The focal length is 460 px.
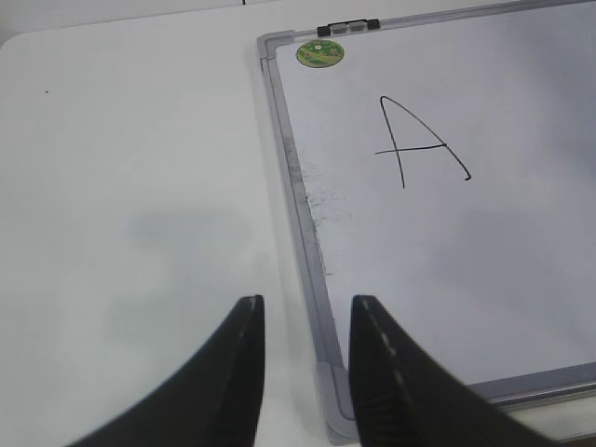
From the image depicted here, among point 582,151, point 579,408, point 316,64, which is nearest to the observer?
point 579,408

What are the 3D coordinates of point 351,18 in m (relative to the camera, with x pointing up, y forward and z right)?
(0.237, 0.575, 0.067)

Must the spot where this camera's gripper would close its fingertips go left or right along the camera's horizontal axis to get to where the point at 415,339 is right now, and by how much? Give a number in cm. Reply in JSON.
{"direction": "right", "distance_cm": 7.7}

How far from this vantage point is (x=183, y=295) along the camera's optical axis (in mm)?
354

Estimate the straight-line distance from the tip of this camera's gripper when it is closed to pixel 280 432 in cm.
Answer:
20.2

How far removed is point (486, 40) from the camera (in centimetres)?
51.7

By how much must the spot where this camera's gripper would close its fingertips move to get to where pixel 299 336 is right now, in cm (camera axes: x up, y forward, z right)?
(-5.6, 20.8, -0.2)

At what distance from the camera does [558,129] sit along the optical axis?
42.6cm

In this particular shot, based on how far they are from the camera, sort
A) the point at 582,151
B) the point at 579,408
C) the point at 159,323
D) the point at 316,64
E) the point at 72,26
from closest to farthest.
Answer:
the point at 579,408, the point at 159,323, the point at 582,151, the point at 316,64, the point at 72,26

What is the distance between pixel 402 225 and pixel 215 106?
242 mm

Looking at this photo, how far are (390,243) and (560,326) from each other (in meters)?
0.126

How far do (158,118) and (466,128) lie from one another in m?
0.309

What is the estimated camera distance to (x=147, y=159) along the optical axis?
0.445 meters

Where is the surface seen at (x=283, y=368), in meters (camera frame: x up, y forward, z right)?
(-0.110, 0.315, -0.010)

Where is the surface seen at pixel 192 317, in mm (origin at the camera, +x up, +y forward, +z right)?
(-81, 342, -79)

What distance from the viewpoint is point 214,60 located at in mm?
539

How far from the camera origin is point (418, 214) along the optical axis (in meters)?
0.377

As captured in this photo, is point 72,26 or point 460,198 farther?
point 72,26

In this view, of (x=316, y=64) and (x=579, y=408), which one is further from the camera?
(x=316, y=64)

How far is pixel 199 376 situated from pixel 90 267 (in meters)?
0.331

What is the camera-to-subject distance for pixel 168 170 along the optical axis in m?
0.435

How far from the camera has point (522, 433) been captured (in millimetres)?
64

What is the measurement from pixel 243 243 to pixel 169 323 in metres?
0.085

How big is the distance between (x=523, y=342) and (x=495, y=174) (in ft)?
0.494

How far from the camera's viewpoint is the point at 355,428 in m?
0.276

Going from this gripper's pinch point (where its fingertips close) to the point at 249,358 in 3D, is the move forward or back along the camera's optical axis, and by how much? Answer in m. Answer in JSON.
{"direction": "back", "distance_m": 0.027}

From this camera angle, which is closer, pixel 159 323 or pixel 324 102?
pixel 159 323
